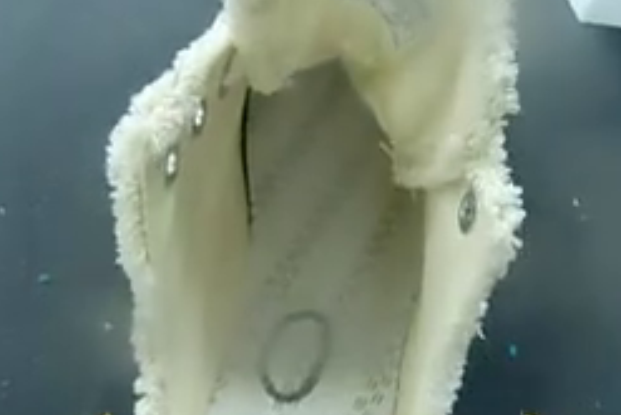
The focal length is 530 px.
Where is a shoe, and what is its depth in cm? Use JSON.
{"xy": [307, 275], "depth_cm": 19.2}
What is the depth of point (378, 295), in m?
0.191
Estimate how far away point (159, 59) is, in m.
0.235
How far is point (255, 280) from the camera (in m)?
0.189
